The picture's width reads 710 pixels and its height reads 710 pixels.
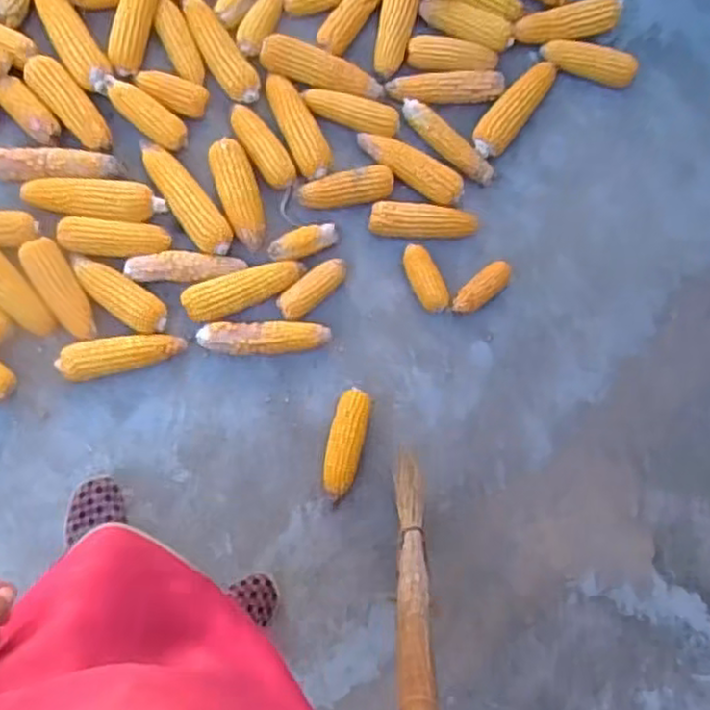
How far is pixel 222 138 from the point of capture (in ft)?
3.939

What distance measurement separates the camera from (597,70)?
4.314 feet

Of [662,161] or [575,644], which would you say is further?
[662,161]

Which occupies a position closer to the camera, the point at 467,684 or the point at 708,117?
the point at 467,684

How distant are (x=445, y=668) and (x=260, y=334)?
0.622 metres

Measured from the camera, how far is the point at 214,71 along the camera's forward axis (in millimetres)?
1221

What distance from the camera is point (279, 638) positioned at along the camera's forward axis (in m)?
1.132

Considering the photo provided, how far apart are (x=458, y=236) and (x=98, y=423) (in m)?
0.697

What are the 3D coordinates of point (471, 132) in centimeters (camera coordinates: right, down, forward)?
(21.5, -41.0, 129.3)

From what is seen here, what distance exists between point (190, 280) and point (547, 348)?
25.28 inches

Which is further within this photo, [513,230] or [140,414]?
[513,230]

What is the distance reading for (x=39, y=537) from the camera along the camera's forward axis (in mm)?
1104

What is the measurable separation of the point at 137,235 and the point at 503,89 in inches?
27.64

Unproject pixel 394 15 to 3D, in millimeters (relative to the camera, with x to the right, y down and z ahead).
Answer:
(72, -616, 1276)

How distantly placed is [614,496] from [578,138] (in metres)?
0.645

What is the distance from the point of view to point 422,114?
1264mm

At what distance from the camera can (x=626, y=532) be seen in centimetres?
123.1

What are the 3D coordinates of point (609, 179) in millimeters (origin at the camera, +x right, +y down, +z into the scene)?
(466, -321, 1287)

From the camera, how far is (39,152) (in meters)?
1.137

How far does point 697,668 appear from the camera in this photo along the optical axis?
3.882 ft

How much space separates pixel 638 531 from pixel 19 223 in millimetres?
1156
